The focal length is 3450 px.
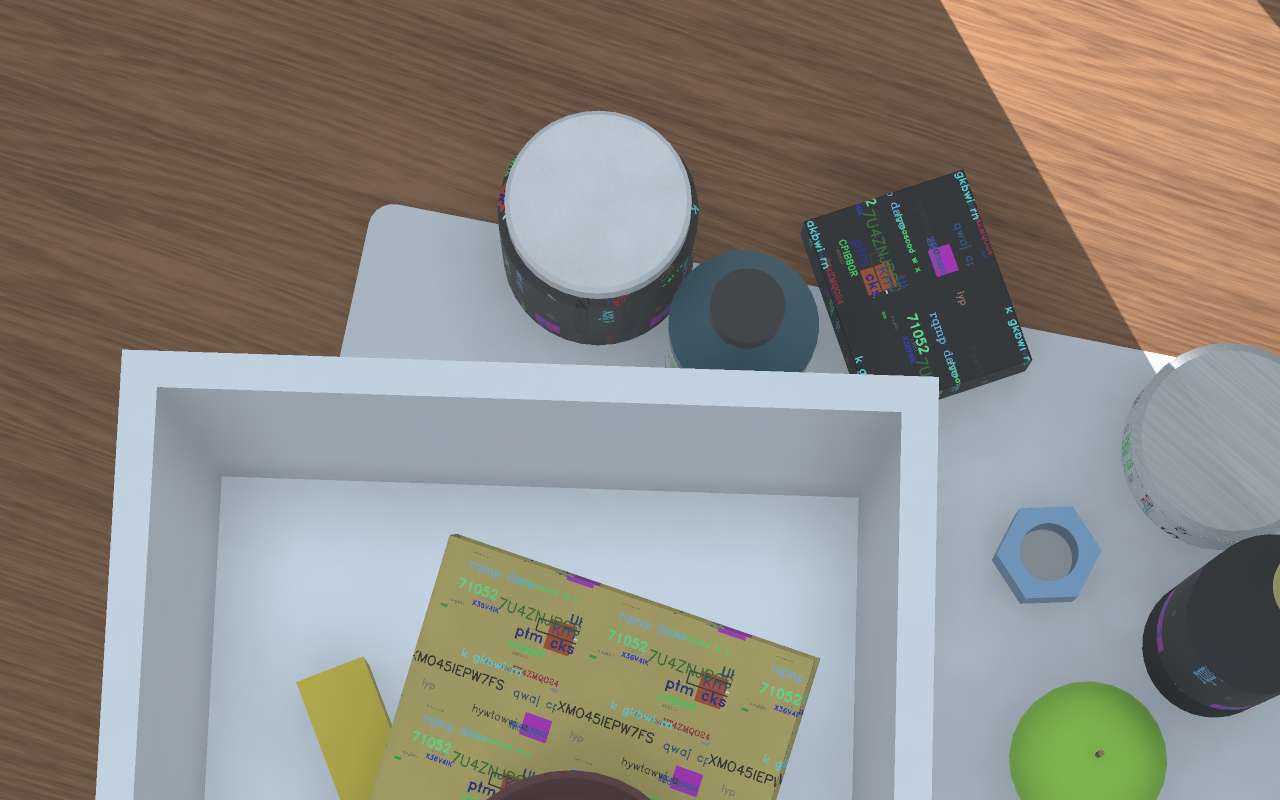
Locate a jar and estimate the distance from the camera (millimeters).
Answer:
[597, 227], 1396 millimeters

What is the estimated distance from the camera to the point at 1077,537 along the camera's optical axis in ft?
4.784

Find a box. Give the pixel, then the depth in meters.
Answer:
[917, 287], 1.469 meters

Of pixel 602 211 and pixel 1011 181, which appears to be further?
pixel 1011 181

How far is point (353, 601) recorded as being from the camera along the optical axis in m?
1.468

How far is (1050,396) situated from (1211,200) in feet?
0.372

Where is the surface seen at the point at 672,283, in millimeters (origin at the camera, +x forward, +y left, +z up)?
(1424, -13, 48)

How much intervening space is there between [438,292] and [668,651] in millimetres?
218

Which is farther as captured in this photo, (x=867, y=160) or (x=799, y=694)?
(x=867, y=160)

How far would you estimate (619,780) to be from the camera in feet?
4.406

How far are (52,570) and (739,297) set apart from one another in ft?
1.082

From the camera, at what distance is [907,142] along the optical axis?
1.510m

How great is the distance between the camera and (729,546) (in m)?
1.474

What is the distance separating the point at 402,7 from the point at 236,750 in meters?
0.333

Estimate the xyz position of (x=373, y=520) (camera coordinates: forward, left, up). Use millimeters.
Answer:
(1474, 114, -52)

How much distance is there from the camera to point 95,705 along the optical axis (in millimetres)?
1464

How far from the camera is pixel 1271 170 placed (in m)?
1.509

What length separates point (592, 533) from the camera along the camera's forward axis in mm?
1474
